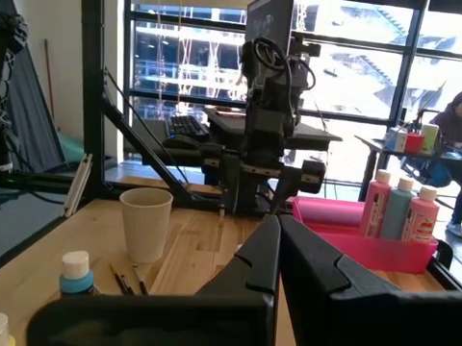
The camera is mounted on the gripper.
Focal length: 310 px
(1) How far would the fingers have to move in a straight line to touch the rounded white cap seen at (75, 259)?
Solution: Around 31.6 centimeters, I'd say.
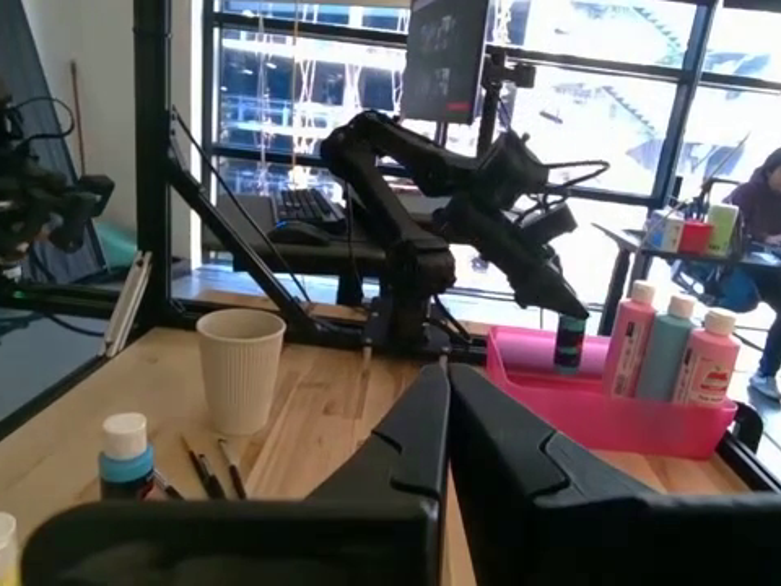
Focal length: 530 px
(2) How far would the fingers have to move in a straight line to touch the rounded white cap seen at (124, 425)?
Solution: Around 31.2 centimeters, I'd say.
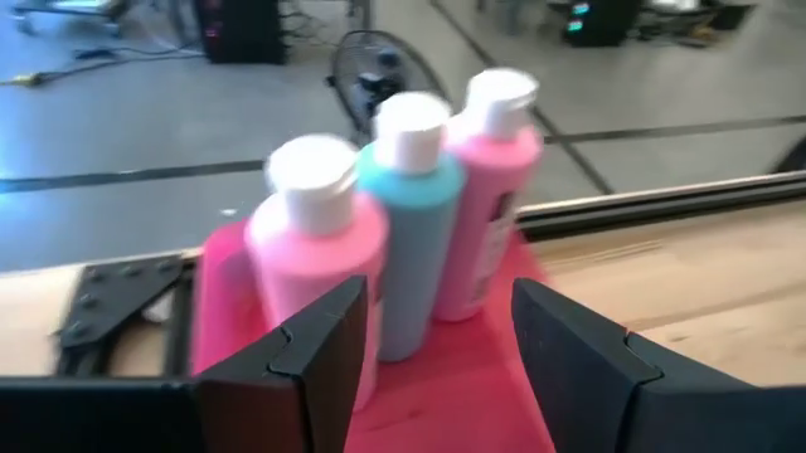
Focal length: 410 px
(3) How far would the fingers have to move in a straight line to touch the pink tray seen at (451, 404)?
Solution: Around 15.7 centimeters, I'd say.
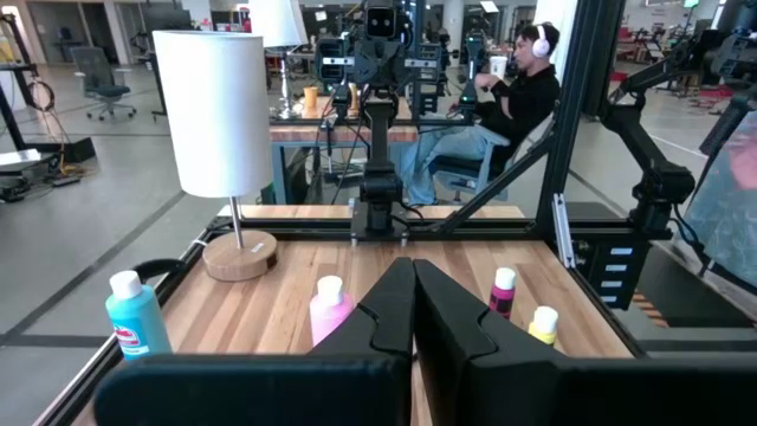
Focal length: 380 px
(4) How far would the fingers have to move in a straight line to touch the teal bottle seen at (133, 307)?
Solution: Around 43.9 centimeters, I'd say.
